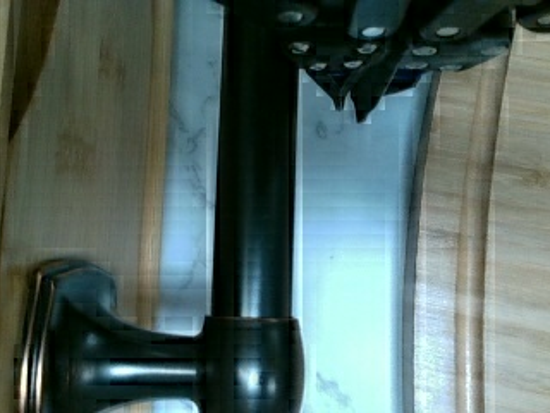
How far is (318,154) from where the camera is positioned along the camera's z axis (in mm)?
216

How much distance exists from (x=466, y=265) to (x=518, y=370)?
38 mm

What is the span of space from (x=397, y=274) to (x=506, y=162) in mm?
56

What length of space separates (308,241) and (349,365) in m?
0.05

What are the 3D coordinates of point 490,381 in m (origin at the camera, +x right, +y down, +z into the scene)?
(0.073, 0.059, 0.186)

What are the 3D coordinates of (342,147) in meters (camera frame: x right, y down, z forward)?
(0.027, -0.024, 0.216)

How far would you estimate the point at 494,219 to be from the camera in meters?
0.19

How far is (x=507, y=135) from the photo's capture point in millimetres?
199

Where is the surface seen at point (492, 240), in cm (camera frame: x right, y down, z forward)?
(7.6, 1.2, 19.2)

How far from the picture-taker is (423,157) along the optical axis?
0.20 metres

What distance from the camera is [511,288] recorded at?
0.19m

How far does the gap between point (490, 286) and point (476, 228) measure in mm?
21

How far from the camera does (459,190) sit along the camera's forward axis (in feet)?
0.64

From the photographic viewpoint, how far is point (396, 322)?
204mm

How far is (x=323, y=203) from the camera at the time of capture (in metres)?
0.21

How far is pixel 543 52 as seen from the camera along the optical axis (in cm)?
20.5

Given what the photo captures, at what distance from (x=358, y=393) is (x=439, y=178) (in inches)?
3.37
